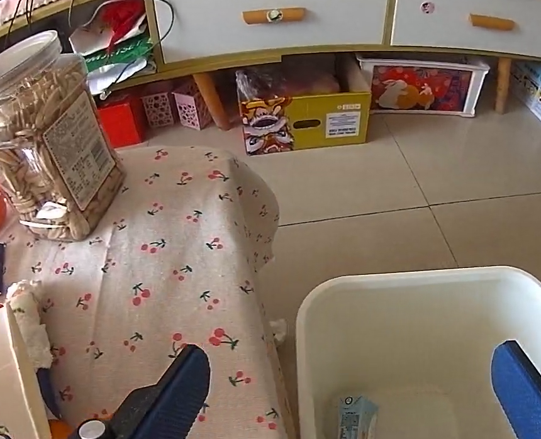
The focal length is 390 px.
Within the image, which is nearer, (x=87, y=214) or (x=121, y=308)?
(x=121, y=308)

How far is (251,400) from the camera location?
0.662 feet

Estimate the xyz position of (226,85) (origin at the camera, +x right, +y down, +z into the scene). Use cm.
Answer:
(-11.2, -30.9, 86.6)

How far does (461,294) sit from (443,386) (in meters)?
0.22

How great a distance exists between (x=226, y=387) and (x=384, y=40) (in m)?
0.77

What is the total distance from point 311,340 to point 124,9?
0.80 m

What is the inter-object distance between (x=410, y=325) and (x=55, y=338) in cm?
30.2

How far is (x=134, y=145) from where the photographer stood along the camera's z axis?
3.088ft

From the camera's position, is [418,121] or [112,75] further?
[418,121]

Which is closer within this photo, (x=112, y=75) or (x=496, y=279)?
(x=496, y=279)

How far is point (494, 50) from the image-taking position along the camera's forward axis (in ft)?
2.47

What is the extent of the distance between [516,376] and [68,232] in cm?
31.2

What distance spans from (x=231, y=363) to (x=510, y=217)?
0.68 m

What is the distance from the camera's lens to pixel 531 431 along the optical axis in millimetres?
68

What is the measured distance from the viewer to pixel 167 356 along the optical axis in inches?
8.78

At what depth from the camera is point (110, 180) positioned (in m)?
0.31

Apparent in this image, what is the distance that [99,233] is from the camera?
11.64 inches

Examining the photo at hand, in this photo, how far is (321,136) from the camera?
2.714 ft

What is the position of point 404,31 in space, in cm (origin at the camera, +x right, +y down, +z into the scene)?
(26.9, -41.4, 73.2)

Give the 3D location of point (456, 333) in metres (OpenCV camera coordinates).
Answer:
(0.183, 0.114, 0.343)

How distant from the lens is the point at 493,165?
778 mm

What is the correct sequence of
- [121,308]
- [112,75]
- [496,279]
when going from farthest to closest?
1. [112,75]
2. [496,279]
3. [121,308]

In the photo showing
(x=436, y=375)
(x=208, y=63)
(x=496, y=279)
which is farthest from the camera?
(x=208, y=63)
